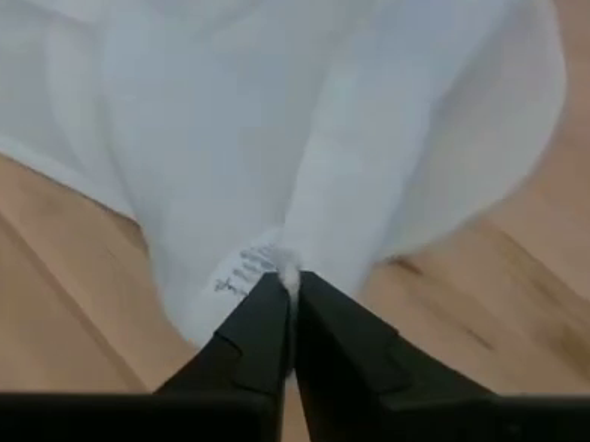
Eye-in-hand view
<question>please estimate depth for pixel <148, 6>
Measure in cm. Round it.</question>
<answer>36 centimetres, roughly.</answer>
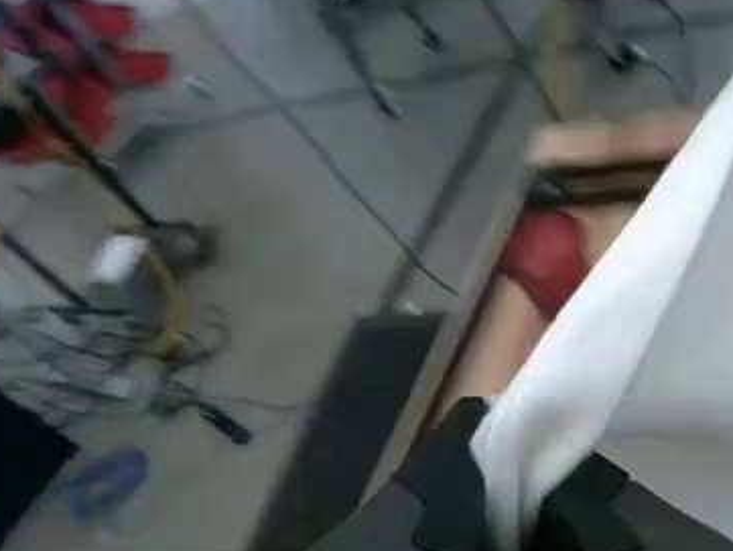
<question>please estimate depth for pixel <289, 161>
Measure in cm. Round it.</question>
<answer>345 centimetres, roughly.</answer>
